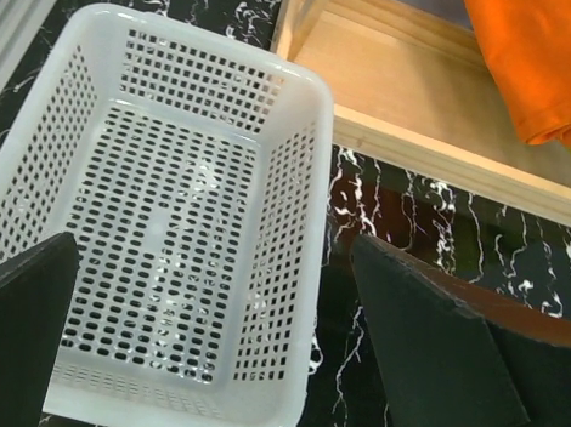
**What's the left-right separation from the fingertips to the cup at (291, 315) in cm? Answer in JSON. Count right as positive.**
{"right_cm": null}

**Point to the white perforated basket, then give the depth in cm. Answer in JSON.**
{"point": [174, 420], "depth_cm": 31.3}

